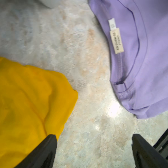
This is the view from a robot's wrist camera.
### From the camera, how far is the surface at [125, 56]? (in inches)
About 8 inches.

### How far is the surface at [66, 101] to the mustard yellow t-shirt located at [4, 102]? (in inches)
Around 4 inches.

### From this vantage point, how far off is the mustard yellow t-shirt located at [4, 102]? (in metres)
The mustard yellow t-shirt located at [4, 102] sits about 0.18 metres away.

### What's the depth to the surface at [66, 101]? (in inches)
That's 7 inches.

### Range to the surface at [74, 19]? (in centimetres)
19 centimetres or so.

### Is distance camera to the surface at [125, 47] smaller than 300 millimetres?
yes

